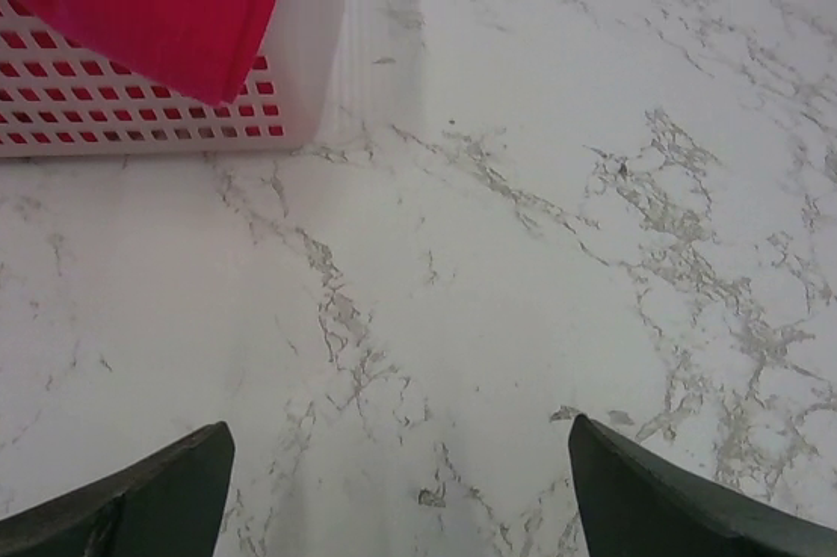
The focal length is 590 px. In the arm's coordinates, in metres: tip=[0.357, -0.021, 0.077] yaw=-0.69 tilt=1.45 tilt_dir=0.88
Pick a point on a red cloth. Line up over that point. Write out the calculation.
Red cloth: pixel (194, 46)
Where the gripper would land: (399, 520)
Gap right in the image ≈ -0.059 m
Gap up in the image ≈ 0.102 m
Image right, in the arm's axes = (cos(yaw), sin(yaw)) = (cos(-0.69), sin(-0.69)) = (0.771, -0.637)
Image up, in the arm's axes = (-sin(yaw), cos(yaw)) = (0.637, 0.771)
Move = gap right × image right + gap up × image up = -0.059 × (0.771, -0.637) + 0.102 × (0.637, 0.771) = (0.019, 0.116) m
New position = tip + move = (0.357, -0.021) + (0.019, 0.116) = (0.376, 0.095) m
Length of the move = √(0.019² + 0.116²) = 0.118 m
Already lined up (within 0.02 m)? 0.118 ≥ 0.02, so no
